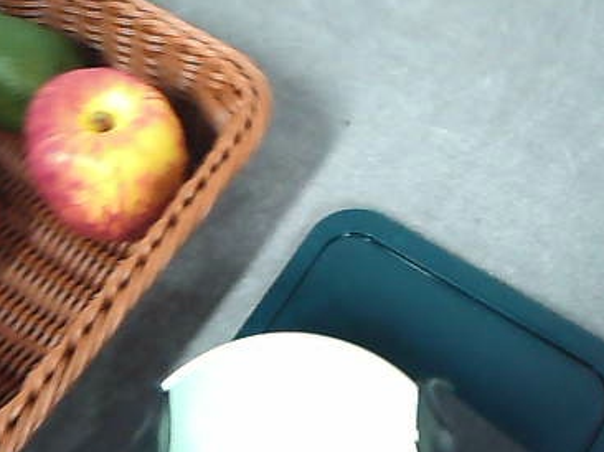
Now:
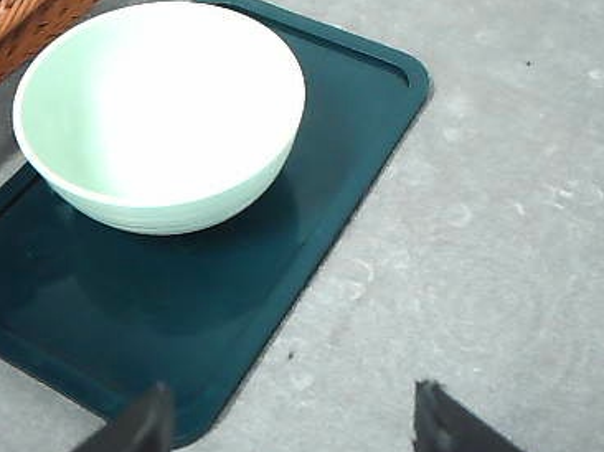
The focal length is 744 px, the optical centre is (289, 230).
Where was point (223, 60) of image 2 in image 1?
[364, 418]
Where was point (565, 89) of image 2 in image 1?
out of view
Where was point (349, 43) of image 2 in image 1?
[527, 317]
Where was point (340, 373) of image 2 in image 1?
out of view
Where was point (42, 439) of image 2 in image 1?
out of view
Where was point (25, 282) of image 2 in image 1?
out of view
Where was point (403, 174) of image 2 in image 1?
out of view
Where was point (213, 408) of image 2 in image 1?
out of view
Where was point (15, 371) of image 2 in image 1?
out of view
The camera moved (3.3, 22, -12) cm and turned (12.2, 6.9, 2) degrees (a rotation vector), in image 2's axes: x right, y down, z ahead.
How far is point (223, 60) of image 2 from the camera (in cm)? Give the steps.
Match in image 1: (364, 418)
Lens distortion: small
Corrected for the turn = (364, 418) rotated by (-12.2, -6.9, -2) degrees = (286, 596)
Disparity in y = 596 - 60 = 536 px
Pixels from centre = 596 - 230 = 366 px
Depth = (focal length · move down - pixels from centre · move ahead) / disparity = (744 · 22 - 366 · (-12)) / 536 = (16368 - (-4392)) / 536 = 20760 / 536 = 38.7 cm
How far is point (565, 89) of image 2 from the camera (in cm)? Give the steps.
Match in image 1: out of view, so can't triangulate
Estimated depth ≈ 43.7 cm
